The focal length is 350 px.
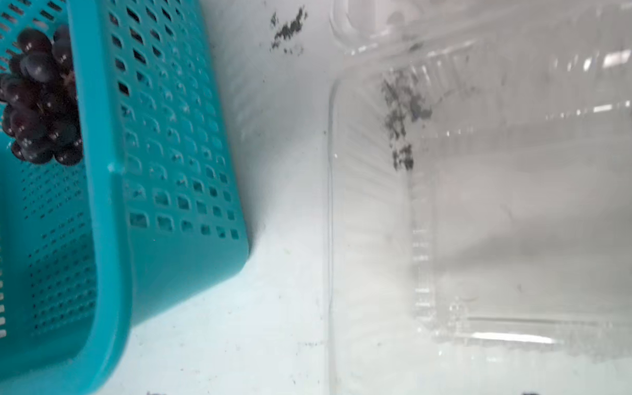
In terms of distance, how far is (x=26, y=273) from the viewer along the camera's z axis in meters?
0.36

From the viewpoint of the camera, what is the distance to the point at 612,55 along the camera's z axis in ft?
0.44

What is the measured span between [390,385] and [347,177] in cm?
10.2

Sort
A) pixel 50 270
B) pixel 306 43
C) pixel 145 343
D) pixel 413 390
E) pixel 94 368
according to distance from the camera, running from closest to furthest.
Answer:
pixel 94 368 < pixel 413 390 < pixel 306 43 < pixel 145 343 < pixel 50 270

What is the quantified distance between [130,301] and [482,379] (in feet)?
0.47

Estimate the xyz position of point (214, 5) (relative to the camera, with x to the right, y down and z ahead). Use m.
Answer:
(-0.068, -0.122, 0.253)

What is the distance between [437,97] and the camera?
0.17 metres

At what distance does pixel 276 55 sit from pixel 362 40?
5.7 centimetres

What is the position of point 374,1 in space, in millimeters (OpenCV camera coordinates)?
(33, -98, 192)

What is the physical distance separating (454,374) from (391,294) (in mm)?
44

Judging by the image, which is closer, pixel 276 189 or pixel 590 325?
pixel 590 325

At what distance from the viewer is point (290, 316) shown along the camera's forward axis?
0.20 meters

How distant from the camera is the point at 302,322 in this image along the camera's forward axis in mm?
198

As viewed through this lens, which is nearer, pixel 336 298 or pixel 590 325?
pixel 590 325

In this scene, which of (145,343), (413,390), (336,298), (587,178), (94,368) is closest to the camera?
(94,368)

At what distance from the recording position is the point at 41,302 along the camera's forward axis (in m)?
0.34

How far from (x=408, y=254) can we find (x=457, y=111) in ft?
0.22

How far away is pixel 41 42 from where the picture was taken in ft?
0.86

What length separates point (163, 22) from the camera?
19.3cm

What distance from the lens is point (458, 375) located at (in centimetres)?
15.3

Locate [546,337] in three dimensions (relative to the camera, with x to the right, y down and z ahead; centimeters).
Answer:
(9.6, 5.4, 13.7)

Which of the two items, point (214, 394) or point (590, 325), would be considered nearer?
point (590, 325)

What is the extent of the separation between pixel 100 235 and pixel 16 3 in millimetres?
248
